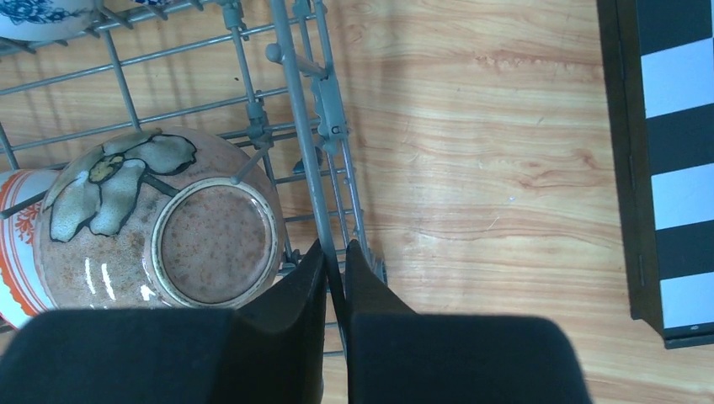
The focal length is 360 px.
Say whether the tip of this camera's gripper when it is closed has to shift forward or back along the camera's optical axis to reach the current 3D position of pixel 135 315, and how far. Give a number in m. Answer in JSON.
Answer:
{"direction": "back", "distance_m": 0.114}

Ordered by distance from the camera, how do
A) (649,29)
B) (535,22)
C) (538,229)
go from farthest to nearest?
(538,229) → (535,22) → (649,29)

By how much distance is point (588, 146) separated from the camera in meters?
0.256

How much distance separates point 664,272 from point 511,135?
13.2cm

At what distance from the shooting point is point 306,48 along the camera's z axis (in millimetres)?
244

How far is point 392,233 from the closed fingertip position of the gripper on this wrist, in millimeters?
143

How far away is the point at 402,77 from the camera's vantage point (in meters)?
0.259

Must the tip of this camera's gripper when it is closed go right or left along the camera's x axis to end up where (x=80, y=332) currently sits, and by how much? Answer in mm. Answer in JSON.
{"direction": "left", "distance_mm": 20}

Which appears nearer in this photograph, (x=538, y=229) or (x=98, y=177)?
(x=98, y=177)

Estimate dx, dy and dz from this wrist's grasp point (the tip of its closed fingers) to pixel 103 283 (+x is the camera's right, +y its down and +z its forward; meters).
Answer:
(-0.102, 0.016, 0.005)

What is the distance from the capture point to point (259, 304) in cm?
8.3

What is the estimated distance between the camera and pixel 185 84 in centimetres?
27.6

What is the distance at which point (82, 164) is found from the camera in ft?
0.555

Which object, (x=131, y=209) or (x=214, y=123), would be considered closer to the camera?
(x=131, y=209)

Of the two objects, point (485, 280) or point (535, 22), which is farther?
point (485, 280)

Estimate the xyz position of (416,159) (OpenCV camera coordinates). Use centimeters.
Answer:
(4.7, -3.0, 27.1)

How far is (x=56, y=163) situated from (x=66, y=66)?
8.2 cm

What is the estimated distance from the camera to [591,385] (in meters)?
0.299

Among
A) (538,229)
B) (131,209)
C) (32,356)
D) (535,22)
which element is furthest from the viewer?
(538,229)

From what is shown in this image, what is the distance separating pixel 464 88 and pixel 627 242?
16.3 centimetres

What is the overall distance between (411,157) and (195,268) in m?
0.170

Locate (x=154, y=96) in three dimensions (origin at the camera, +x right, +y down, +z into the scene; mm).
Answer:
(-156, -81, 281)

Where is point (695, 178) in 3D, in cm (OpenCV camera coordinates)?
(20.7, -1.3, 21.8)

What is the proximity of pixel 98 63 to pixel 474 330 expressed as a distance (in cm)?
34.4

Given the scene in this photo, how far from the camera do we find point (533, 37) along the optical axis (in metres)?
0.243

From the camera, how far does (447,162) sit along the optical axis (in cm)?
27.0

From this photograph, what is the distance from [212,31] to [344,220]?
0.169 metres
